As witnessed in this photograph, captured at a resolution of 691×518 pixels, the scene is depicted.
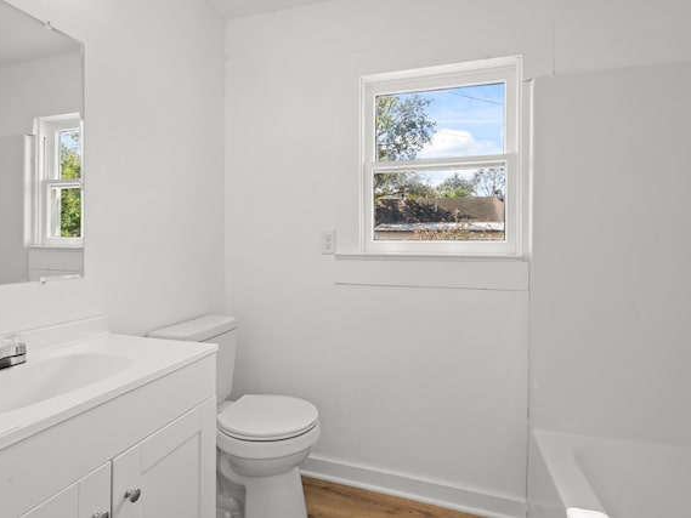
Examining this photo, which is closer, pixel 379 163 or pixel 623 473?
pixel 623 473

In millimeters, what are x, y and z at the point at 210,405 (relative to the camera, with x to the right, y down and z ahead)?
(-424, 462, 1280)

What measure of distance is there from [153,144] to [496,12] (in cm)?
157

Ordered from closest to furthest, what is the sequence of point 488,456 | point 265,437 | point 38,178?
point 38,178 → point 265,437 → point 488,456

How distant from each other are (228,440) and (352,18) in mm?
1961

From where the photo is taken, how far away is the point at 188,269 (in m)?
1.94

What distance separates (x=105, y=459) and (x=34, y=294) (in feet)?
2.12

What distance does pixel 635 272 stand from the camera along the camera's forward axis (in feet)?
5.19

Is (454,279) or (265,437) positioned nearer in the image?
(265,437)

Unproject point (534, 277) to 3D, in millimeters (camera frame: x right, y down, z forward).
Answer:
(785, 76, 1702)

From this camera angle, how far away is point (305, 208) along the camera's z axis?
206 cm

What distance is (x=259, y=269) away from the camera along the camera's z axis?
215 centimetres

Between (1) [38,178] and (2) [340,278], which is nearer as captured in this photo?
(1) [38,178]

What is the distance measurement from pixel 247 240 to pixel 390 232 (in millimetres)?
761

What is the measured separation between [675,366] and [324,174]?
64.8 inches

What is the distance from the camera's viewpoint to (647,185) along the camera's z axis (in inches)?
61.5

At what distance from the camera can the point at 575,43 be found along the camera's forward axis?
1.68 metres

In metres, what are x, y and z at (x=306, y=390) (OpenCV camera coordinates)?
(-0.20, 0.67, 2.08)

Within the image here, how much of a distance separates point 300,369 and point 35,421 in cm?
141

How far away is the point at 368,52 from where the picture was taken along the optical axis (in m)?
1.94

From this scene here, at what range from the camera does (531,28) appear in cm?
172

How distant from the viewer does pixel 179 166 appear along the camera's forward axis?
6.12ft

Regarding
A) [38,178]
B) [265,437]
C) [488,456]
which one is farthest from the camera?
[488,456]
